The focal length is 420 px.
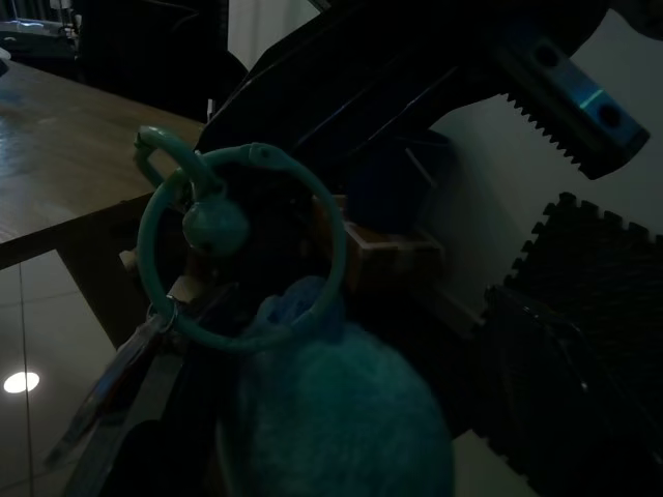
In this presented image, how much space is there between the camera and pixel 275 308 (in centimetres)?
9.8

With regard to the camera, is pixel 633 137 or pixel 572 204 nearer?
pixel 633 137

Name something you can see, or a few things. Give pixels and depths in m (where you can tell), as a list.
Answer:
- pom-pom (337,413): 0.077 m
- teal ring (239,249)

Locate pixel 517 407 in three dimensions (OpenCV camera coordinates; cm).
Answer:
(3.8, 3.1, 8.3)

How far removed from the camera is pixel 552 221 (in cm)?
86.9

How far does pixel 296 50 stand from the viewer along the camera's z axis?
0.103m

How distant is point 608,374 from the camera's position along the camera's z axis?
7.1 centimetres

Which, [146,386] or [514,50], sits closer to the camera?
[146,386]

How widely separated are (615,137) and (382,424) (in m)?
0.085

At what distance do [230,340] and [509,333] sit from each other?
5.9 centimetres

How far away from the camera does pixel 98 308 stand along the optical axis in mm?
455

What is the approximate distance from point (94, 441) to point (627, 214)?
3.178ft

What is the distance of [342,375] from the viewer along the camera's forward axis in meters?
0.082

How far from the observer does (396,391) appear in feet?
0.268

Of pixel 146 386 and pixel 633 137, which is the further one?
pixel 633 137

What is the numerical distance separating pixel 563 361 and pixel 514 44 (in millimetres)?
76

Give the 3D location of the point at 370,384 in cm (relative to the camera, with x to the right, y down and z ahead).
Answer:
(0.8, 2.6, 8.1)

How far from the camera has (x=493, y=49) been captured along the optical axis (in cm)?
10.3
